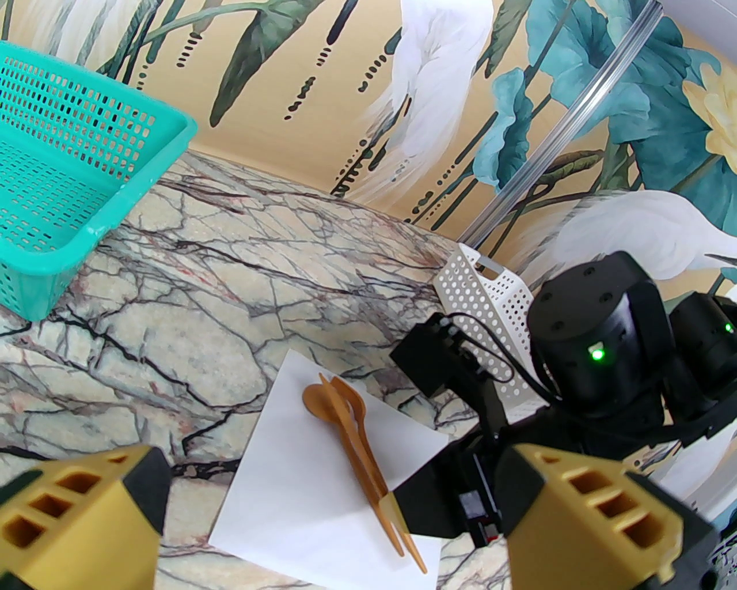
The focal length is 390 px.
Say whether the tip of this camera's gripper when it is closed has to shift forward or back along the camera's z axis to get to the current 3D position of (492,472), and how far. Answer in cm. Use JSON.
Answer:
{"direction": "forward", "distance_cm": 8.8}

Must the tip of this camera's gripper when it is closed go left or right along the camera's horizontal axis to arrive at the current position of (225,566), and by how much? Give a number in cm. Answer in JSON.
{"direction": "left", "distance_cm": 6.4}

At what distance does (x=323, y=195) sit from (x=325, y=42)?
258 mm

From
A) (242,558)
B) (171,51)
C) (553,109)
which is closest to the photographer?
(242,558)

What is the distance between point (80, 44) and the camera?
33.6 centimetres

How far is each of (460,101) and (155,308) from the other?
61.3 centimetres

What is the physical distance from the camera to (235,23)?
40.9cm

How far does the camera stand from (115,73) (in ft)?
1.292

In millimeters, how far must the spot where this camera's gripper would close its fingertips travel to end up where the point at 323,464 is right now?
218

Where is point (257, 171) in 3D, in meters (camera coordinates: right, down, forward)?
(-0.118, -0.169, 0.562)

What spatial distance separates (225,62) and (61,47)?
0.809 ft

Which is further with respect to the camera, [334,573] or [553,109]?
[553,109]

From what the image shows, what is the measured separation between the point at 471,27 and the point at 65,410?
2.388ft

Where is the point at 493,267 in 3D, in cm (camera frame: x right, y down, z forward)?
(28.3, -2.9, 64.4)

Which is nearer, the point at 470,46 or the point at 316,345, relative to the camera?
the point at 316,345

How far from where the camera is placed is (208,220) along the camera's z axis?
0.417 metres

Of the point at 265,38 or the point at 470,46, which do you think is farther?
the point at 470,46

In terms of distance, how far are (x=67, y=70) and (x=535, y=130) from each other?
0.873 meters

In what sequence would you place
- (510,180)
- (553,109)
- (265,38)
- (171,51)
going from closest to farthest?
(171,51), (265,38), (553,109), (510,180)

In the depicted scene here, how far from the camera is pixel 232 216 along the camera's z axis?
1.476 ft

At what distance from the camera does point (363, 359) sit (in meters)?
0.404

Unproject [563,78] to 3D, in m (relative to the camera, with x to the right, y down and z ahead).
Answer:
(0.504, -0.449, 0.628)

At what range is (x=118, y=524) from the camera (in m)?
0.061

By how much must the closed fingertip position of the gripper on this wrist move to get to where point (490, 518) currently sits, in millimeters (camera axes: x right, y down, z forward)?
(93, 86, 78)

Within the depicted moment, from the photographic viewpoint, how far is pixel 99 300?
26.6cm

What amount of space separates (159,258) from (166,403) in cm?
14.8

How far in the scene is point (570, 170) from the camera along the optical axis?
73.3 centimetres
